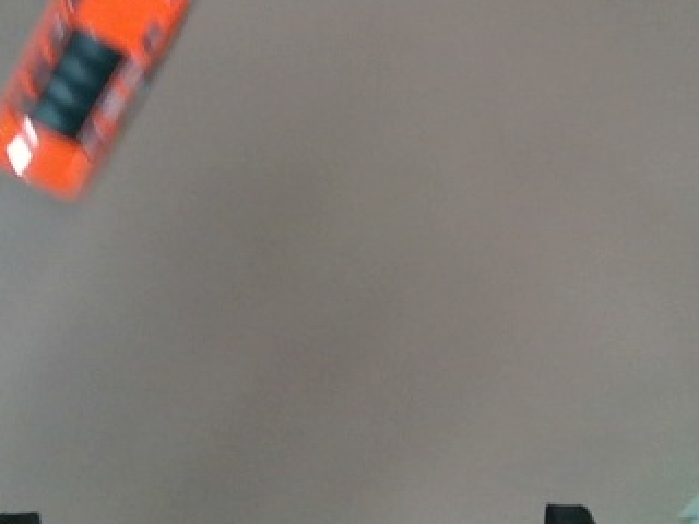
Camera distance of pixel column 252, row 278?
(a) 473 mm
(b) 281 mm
(a)

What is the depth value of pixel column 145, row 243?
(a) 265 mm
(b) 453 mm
(b)

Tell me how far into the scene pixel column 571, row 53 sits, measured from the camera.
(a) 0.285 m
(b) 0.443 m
(b)

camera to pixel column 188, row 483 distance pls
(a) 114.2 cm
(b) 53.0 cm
(b)

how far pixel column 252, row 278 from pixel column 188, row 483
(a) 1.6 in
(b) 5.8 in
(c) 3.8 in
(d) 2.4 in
(b)

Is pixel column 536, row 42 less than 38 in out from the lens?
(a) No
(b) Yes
(b)

